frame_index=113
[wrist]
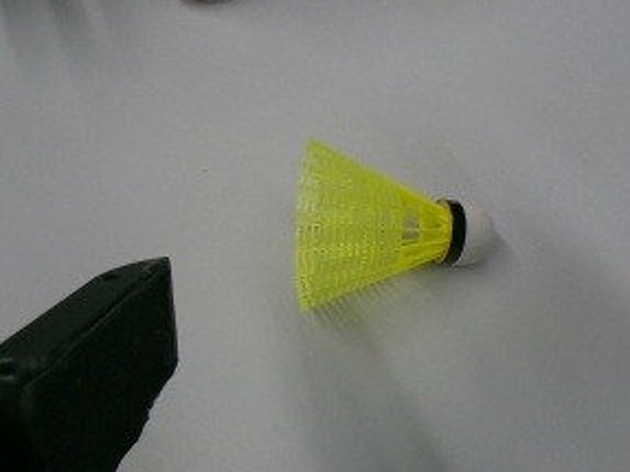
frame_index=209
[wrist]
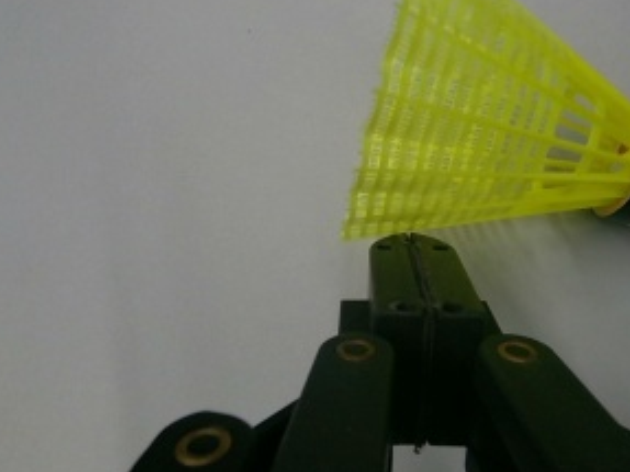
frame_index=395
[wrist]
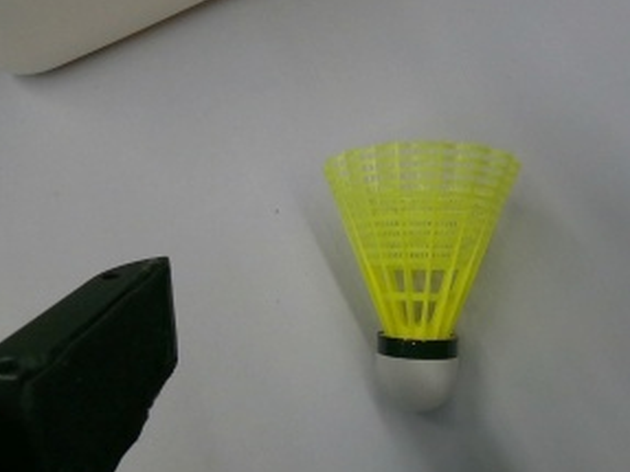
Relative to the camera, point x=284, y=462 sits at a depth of 16.0 cm.
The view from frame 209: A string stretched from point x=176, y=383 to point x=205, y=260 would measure 3.3 cm.
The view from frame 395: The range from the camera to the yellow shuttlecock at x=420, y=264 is 14.9 cm.
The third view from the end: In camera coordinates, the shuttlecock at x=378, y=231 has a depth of 17.2 cm.
